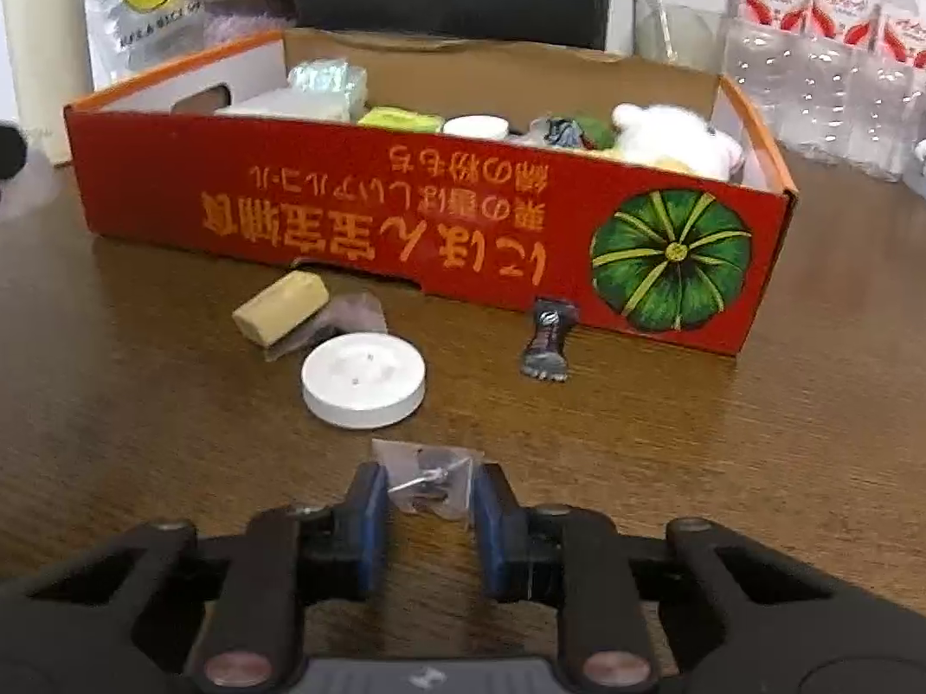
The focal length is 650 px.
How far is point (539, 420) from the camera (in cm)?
20.6
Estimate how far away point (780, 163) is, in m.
0.221
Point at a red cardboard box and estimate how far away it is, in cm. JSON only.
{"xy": [670, 256], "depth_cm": 22.1}
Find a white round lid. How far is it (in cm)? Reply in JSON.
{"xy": [363, 382], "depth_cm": 20.6}
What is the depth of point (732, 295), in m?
0.221
